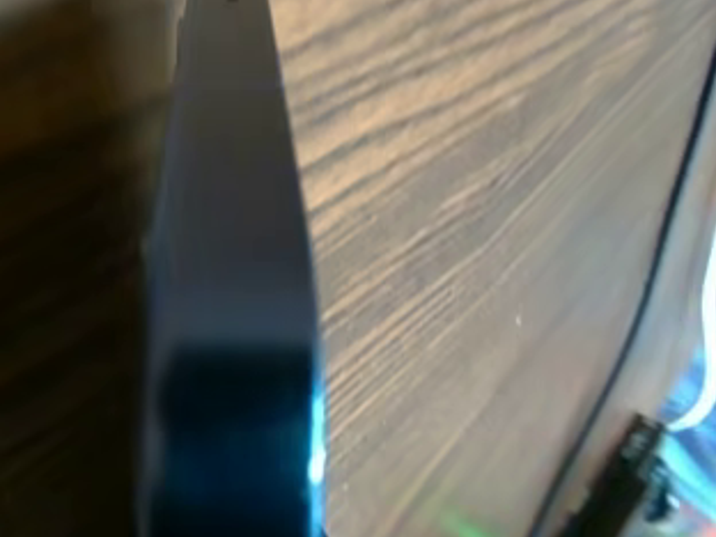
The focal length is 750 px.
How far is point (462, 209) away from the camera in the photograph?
19.5 cm

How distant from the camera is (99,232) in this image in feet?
0.329

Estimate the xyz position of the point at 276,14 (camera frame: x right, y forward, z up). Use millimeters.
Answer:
(-13, 115, 39)

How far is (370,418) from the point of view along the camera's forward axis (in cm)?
19.4

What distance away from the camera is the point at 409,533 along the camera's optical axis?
0.250 metres

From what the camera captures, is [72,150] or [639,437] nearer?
[72,150]

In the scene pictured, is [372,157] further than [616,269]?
No

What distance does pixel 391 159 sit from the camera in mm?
158

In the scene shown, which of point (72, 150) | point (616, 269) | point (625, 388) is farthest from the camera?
point (625, 388)

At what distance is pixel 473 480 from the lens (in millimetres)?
285

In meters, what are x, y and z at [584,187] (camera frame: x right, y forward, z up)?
(0.076, 0.268, 0.028)

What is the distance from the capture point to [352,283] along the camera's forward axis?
16.2 cm

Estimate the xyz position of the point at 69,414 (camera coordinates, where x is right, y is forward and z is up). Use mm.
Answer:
(-43, 107, -22)

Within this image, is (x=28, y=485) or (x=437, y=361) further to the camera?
(x=437, y=361)

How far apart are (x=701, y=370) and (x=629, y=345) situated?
0.207m

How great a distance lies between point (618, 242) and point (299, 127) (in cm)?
23.2

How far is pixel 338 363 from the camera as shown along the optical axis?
6.69 inches

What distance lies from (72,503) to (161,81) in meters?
0.068

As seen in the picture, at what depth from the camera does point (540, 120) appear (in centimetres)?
21.6

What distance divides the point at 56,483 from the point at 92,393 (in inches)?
0.60

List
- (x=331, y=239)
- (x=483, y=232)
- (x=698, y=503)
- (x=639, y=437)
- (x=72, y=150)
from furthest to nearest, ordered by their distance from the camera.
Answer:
(x=698, y=503)
(x=639, y=437)
(x=483, y=232)
(x=331, y=239)
(x=72, y=150)

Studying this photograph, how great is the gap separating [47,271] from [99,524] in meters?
0.050

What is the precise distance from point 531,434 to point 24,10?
28.8 centimetres
